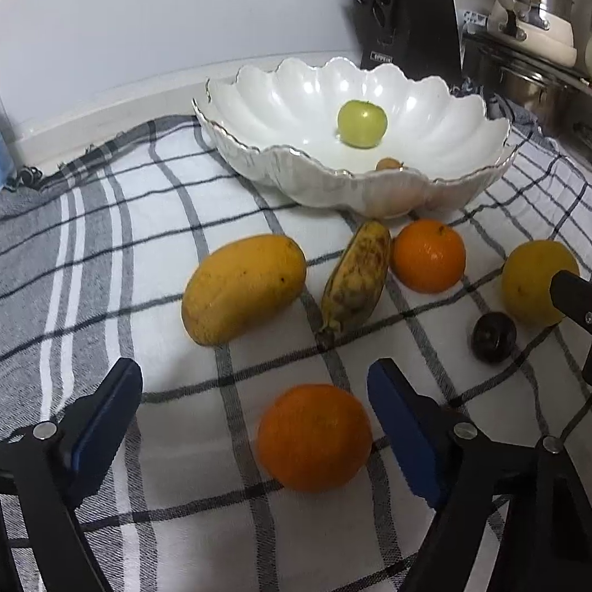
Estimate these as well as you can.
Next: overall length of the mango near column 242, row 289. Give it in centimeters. 7.3 cm
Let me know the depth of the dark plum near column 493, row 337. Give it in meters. 0.146 m
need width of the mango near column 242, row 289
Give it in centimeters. 4.7 cm
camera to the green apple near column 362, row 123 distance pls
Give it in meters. 0.281 m
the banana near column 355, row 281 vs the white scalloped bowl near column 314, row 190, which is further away The white scalloped bowl
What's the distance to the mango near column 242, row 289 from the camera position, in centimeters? 16.7 cm
